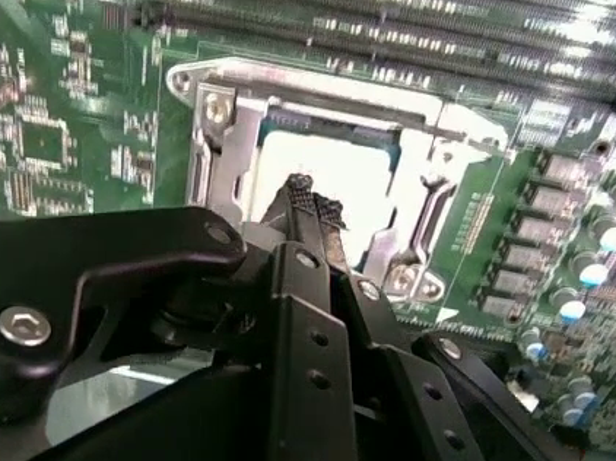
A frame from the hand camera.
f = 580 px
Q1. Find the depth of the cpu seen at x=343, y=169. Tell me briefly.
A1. 18 cm from the camera.

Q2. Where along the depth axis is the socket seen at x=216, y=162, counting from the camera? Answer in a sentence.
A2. I'd say 18 cm.

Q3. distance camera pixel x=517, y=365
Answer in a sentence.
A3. It's roughly 21 cm from the lens.

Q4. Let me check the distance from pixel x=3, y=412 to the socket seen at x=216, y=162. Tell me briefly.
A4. Close to 12 cm.

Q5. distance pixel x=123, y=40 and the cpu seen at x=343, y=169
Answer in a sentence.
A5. My estimate is 8 cm.

